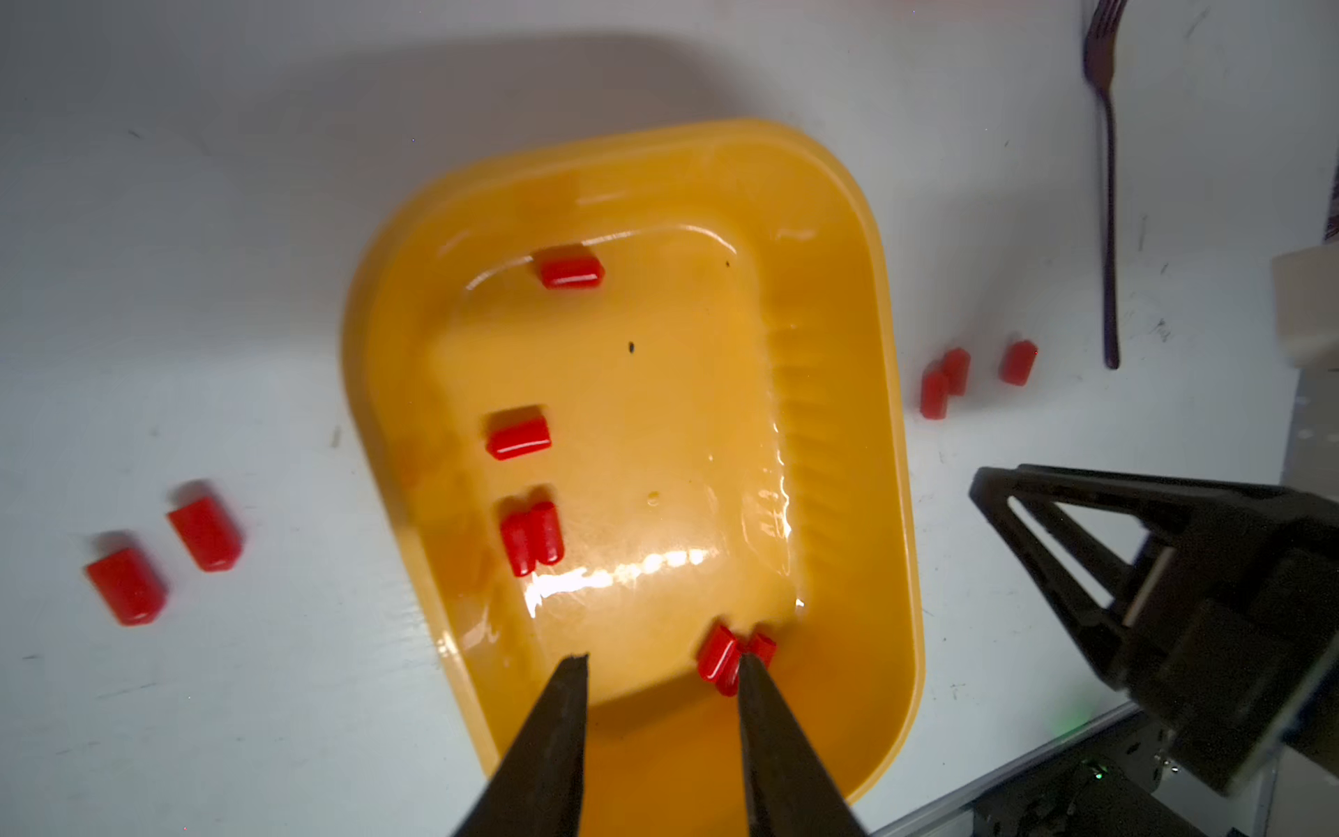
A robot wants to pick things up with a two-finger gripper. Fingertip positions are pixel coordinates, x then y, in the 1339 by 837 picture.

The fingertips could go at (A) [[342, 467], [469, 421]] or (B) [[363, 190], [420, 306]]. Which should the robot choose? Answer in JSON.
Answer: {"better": "A", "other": "off_balance"}

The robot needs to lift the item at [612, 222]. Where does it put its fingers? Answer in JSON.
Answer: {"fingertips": [[592, 126], [626, 236]]}

